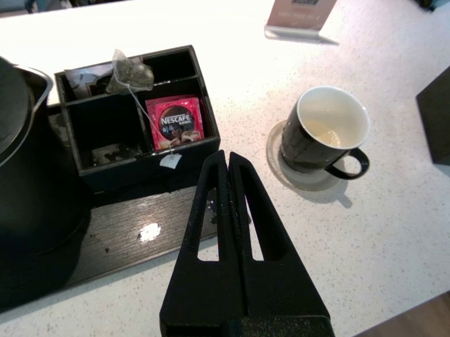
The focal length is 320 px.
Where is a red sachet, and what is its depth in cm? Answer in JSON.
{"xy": [175, 122], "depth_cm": 38.0}
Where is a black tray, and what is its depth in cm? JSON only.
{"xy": [121, 243], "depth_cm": 37.8}
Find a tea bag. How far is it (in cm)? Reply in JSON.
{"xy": [131, 75], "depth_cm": 34.2}
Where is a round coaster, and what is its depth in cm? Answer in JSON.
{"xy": [302, 177], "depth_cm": 44.4}
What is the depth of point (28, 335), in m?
0.336
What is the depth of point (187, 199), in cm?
40.5
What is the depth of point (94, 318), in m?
0.350
